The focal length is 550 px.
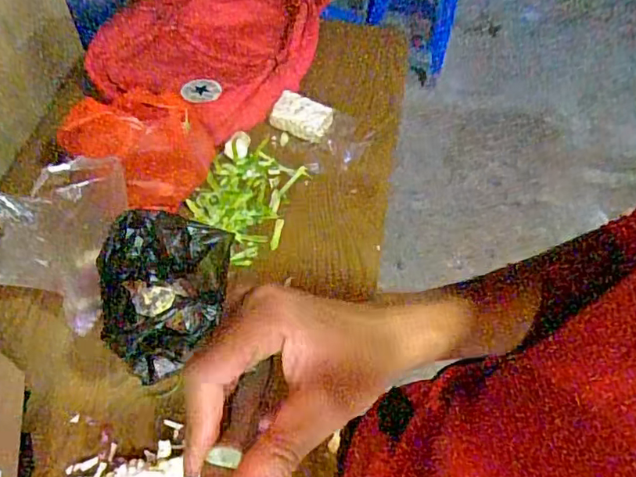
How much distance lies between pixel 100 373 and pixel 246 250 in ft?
0.856

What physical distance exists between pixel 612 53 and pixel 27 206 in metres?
2.304

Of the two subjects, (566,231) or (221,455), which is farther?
(566,231)

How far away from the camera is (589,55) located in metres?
2.264

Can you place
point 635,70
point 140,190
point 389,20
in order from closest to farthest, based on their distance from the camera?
point 140,190, point 389,20, point 635,70

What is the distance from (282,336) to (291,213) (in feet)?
2.031

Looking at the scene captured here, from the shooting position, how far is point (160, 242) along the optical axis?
0.673 meters

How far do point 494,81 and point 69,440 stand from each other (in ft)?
7.045

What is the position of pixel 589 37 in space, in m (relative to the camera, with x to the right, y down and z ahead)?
(1.064, -0.790, 2.245)

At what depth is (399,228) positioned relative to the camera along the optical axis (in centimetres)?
174.6

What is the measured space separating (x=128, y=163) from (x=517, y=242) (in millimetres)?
1360

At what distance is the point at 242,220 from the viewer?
0.834 meters

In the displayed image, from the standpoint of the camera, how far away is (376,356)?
267 mm

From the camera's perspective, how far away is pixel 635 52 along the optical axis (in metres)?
2.215

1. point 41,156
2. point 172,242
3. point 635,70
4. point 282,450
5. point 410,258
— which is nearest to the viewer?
point 282,450

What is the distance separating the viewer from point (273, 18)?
1.105 m

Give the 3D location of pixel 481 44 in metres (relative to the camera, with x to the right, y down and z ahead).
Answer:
(0.679, -0.811, 2.351)

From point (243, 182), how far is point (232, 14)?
1.286ft

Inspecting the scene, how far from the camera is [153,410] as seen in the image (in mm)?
663

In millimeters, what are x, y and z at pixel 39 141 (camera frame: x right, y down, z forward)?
(-505, -177, 970)

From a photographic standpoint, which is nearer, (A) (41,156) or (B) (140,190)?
(B) (140,190)

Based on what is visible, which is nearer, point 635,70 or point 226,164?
point 226,164

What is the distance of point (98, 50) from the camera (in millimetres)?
934
